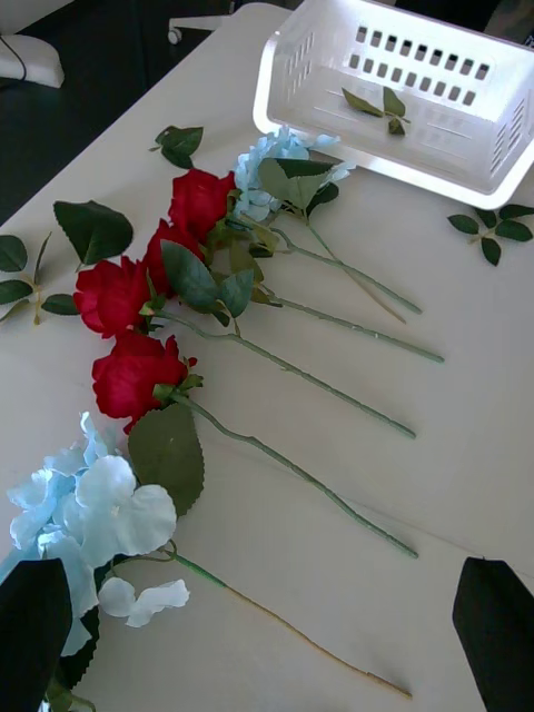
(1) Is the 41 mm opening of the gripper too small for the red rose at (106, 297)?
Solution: Yep
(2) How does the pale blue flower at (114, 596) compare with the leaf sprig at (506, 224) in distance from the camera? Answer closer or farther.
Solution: Closer
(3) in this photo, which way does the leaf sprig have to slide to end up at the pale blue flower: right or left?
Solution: Left
